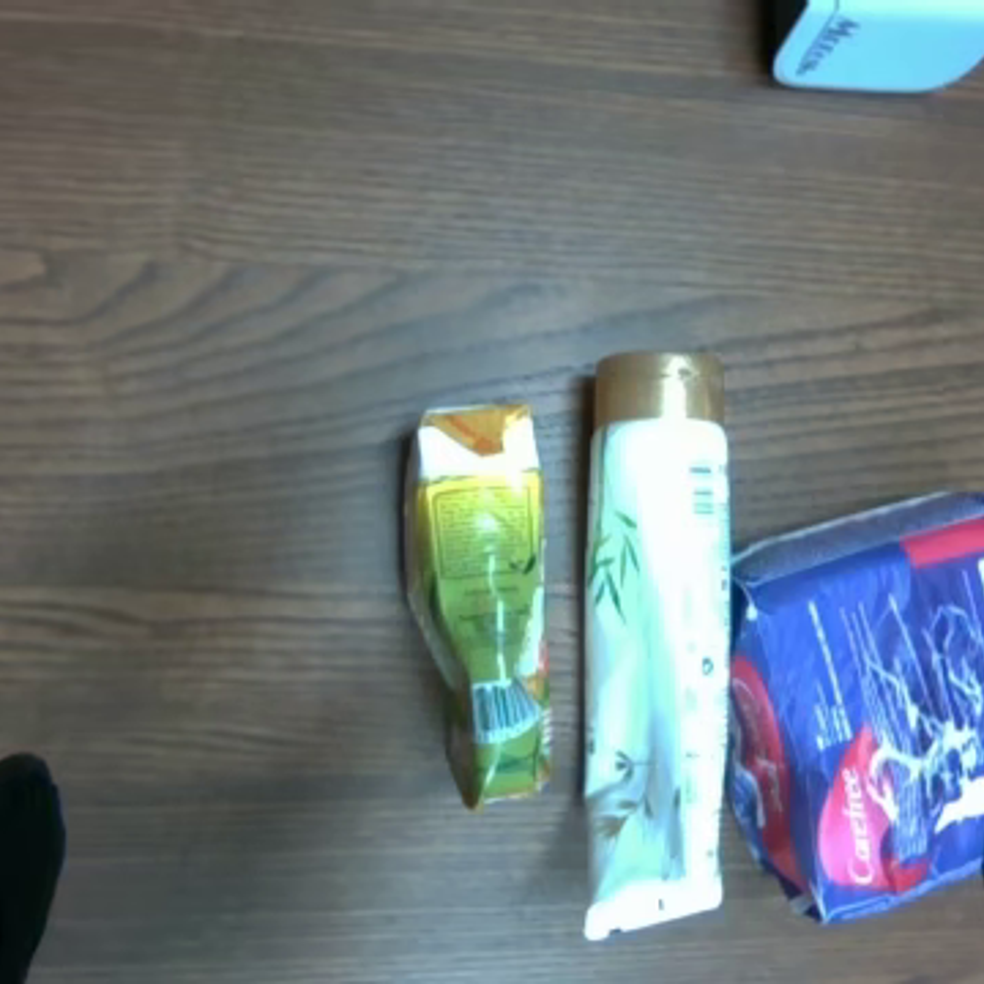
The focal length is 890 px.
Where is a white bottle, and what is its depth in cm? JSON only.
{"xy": [660, 479], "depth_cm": 30.7}
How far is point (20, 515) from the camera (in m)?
0.320
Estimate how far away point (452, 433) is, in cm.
29.2
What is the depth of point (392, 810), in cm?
33.6
